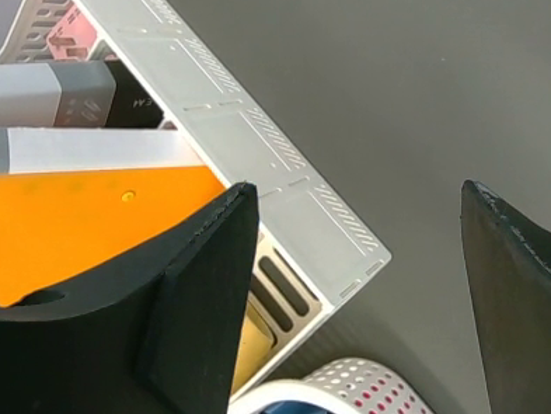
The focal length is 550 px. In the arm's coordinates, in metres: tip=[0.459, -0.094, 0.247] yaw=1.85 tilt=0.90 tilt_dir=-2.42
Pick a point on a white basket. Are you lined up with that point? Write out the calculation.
White basket: at (363, 392)
Spot straight below the gripper: (527, 128)
Offset right in the picture ≈ -0.091 m
Offset up in the picture ≈ -0.174 m
Picture right, in the arm's axes = (cos(yaw), sin(yaw)) = (cos(1.85), sin(1.85)) = (-0.276, 0.961)
Picture up, in the arm's axes = (-sin(yaw), cos(yaw)) = (-0.961, -0.276)
Move = offset right × picture right + offset up × picture up = -0.091 × (-0.276, 0.961) + (-0.174) × (-0.961, -0.276) = (0.192, -0.039) m
Goal = tip + move = (0.459, -0.094) + (0.192, -0.039) = (0.651, -0.133) m
Length of the move = √(0.192² + (-0.039)²) = 0.196 m
Lined up (within 0.02 m)? 0.196 ≥ 0.02, so no
